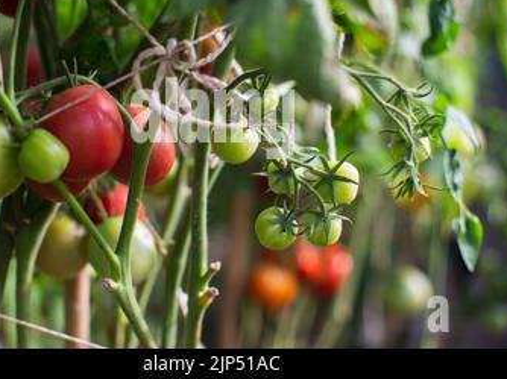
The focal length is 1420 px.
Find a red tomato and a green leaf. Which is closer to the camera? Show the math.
Red tomato: at (87, 129), depth ≈ 84.2 cm
Green leaf: at (292, 34), depth ≈ 66.9 cm
Comparison: 66.9 < 84.2
Answer: green leaf
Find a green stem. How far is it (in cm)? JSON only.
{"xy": [198, 246], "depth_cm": 95.8}
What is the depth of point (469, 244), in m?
1.02
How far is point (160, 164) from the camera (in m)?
0.90
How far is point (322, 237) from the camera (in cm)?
86.8
